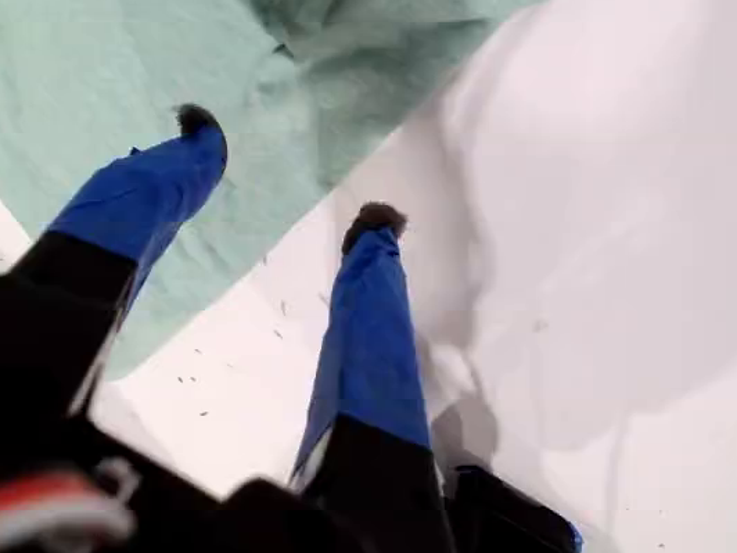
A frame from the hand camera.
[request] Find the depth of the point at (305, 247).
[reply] That's 32.9 cm.
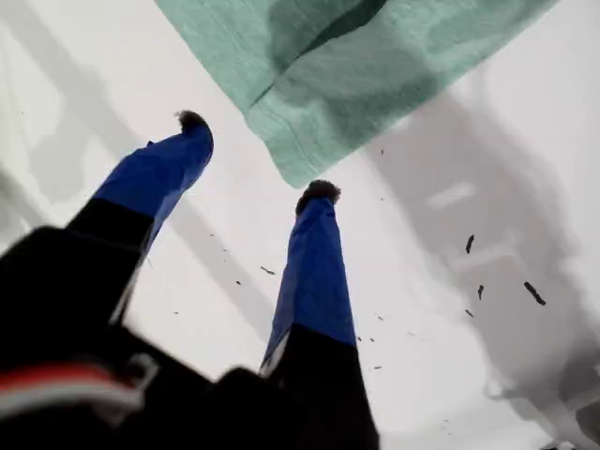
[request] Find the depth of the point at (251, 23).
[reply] That's 22.8 cm.
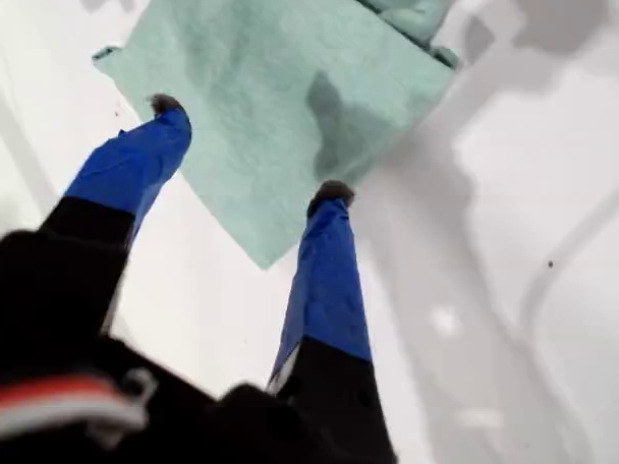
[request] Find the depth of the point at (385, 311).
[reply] That's 29.4 cm.
